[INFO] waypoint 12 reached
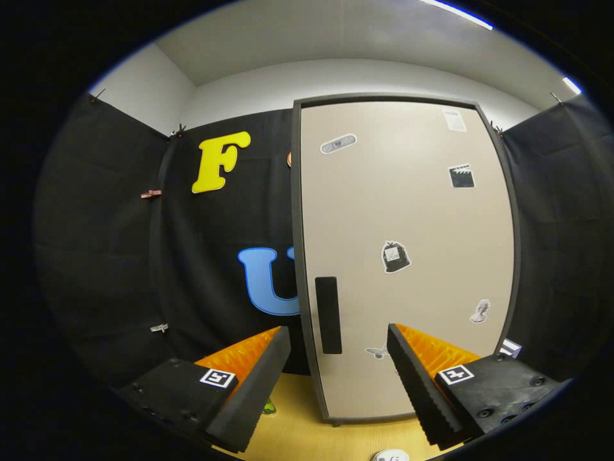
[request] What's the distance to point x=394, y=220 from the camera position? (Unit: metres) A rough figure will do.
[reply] 0.28
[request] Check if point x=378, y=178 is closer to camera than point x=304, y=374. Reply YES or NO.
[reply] YES
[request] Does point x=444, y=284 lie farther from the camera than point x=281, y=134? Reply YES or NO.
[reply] NO
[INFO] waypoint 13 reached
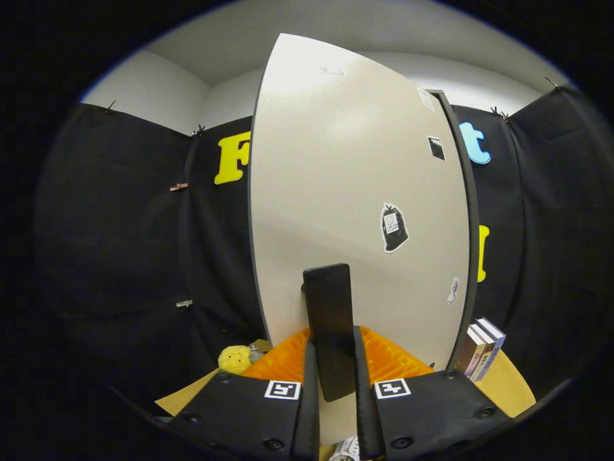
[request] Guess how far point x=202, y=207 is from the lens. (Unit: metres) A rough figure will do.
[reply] 0.96
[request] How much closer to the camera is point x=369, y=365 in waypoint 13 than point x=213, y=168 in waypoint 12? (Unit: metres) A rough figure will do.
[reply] 0.73
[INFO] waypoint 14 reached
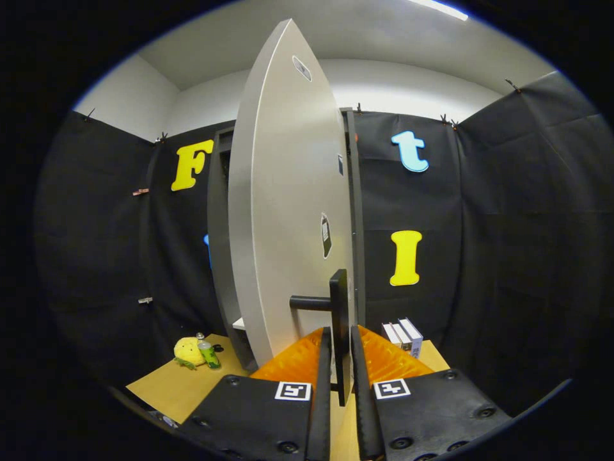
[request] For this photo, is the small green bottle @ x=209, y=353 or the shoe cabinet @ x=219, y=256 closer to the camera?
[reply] shoe cabinet
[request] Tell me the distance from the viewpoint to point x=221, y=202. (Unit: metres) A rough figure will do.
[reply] 0.52
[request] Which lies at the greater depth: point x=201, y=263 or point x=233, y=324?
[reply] point x=201, y=263
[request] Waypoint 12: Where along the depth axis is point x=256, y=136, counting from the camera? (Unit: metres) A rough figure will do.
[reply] 0.82
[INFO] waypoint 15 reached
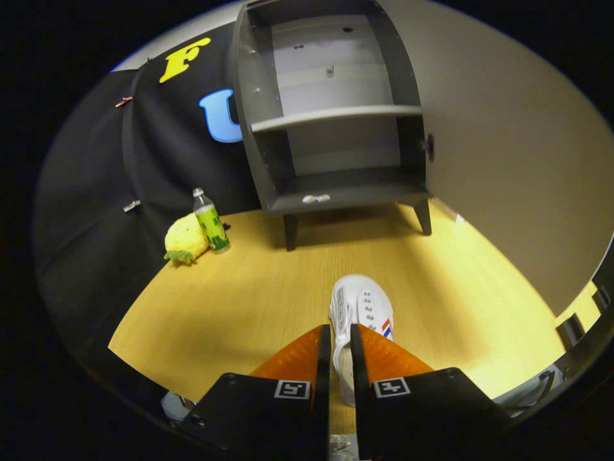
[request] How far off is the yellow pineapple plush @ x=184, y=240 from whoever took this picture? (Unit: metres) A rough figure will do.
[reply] 0.54
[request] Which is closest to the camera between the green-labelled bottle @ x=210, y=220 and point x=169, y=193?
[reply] green-labelled bottle @ x=210, y=220
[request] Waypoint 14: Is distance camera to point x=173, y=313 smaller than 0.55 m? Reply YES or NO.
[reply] NO
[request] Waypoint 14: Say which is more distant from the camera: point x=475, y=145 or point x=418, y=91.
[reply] point x=418, y=91
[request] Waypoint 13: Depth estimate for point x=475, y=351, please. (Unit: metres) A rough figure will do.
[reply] 0.32
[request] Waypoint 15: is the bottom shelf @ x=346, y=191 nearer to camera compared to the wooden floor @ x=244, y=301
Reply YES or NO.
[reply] NO
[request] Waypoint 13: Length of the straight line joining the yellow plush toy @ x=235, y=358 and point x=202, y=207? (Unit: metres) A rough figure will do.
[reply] 0.79
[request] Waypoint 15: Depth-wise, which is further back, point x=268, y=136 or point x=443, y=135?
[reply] point x=268, y=136
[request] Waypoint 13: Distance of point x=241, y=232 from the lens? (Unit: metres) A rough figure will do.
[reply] 0.92
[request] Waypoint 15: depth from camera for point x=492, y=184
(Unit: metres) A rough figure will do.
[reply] 0.16
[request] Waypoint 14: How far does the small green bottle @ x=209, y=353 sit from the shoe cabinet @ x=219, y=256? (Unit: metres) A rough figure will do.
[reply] 0.47
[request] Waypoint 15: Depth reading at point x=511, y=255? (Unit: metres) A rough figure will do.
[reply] 0.14
